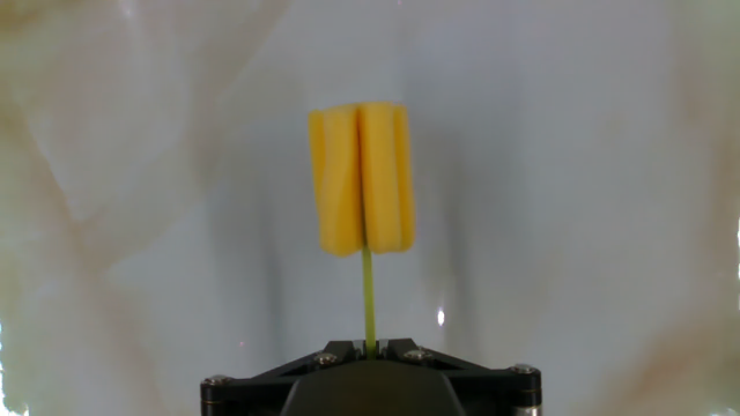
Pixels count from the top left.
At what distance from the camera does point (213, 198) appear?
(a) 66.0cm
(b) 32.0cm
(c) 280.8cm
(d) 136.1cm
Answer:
b
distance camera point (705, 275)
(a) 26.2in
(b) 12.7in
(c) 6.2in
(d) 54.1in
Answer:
b
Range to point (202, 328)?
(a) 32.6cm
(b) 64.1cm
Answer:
a
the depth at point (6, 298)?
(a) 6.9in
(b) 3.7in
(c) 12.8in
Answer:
c
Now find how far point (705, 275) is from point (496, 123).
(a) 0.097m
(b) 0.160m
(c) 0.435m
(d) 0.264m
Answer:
b
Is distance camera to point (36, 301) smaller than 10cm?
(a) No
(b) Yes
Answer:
a
